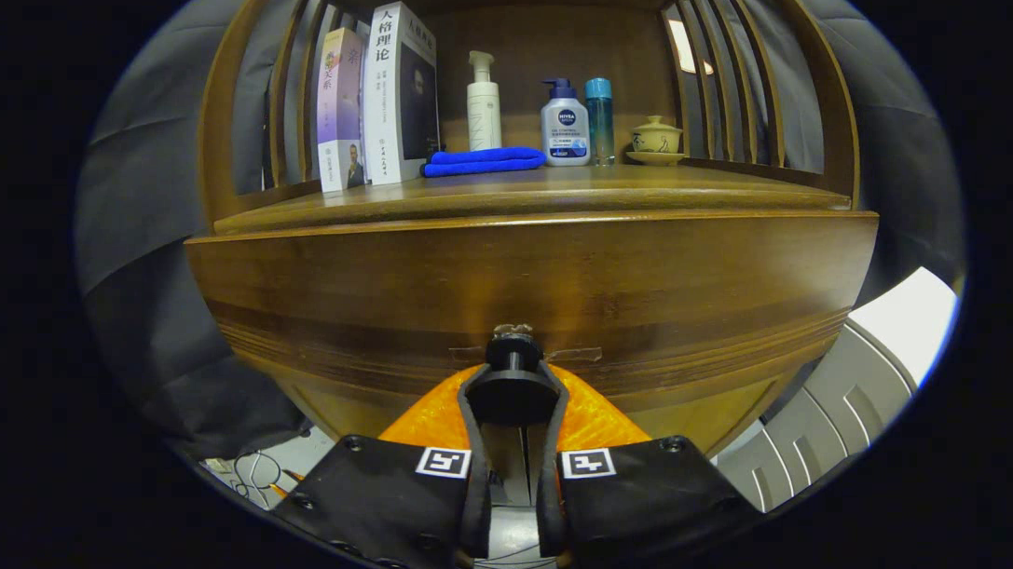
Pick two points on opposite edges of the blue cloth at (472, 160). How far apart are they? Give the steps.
Real size ≈ 13.7 cm
Opposite edges: (423, 165), (544, 155)
Size in pixels = √((544 − 423)² + (165 − 155)²) = 121 px
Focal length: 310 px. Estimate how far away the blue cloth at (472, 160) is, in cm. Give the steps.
Distance = focal length × real size / size in pixels = 310 × 13.7 / 121 = 35.1 cm
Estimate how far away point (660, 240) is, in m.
0.142
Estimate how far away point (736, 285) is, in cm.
14.7
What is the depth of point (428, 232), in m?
0.146
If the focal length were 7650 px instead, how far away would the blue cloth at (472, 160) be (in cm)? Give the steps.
Distance = focal length × real size / size in pixels = 7650 × 13.7 / 121 = 866.2 cm
